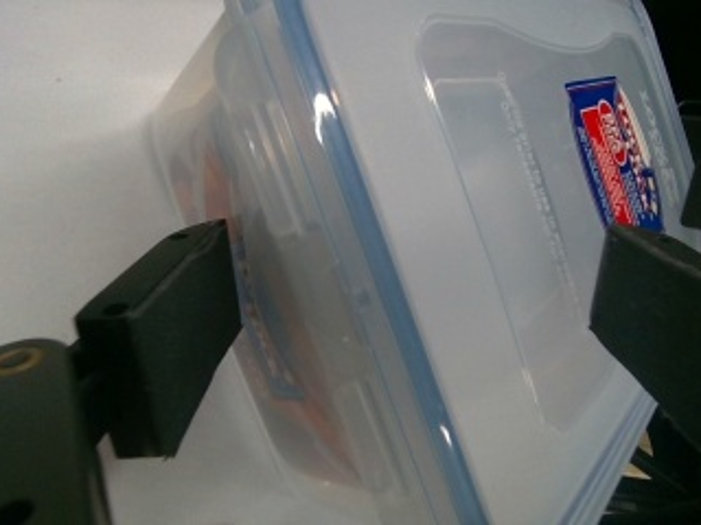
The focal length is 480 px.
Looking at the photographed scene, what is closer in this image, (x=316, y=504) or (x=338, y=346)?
(x=338, y=346)

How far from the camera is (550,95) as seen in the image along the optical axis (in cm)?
10.7

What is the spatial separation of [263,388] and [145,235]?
0.05 m

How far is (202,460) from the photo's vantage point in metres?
0.11

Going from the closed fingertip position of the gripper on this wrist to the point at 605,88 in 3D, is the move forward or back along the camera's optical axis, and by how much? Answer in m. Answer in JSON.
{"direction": "forward", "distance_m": 0.021}

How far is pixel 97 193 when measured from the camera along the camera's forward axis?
111 millimetres

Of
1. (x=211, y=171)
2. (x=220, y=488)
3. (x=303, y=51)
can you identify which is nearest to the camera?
(x=303, y=51)

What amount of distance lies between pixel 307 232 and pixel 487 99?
47 mm

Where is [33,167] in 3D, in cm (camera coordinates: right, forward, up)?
(-6.6, 10.4, 2.0)

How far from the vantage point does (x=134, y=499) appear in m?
0.10

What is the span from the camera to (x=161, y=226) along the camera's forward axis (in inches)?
4.67

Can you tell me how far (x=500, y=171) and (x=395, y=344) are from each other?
43mm

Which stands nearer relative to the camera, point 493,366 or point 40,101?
point 493,366

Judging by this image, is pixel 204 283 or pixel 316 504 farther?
pixel 316 504

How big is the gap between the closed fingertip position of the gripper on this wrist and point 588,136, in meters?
0.06

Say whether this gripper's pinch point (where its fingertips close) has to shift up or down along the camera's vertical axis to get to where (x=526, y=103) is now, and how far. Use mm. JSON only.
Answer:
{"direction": "up", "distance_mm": 30}

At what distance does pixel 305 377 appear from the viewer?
0.09 metres

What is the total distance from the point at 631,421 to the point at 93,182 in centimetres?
13.3

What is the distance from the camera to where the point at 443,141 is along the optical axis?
82 mm

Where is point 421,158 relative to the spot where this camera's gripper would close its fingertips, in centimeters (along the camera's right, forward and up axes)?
(0.0, -2.9, 1.3)

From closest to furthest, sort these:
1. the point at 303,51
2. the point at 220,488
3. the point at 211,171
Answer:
the point at 303,51, the point at 211,171, the point at 220,488

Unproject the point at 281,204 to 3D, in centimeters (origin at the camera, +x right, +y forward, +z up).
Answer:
(-1.1, 7.6, 0.9)

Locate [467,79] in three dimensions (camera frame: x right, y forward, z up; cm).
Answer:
(2.2, 8.9, 3.5)

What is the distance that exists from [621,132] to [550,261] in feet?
0.21

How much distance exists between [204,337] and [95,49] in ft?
0.27

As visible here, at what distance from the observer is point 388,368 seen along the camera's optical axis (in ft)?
0.23

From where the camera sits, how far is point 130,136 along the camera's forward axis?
0.387 ft
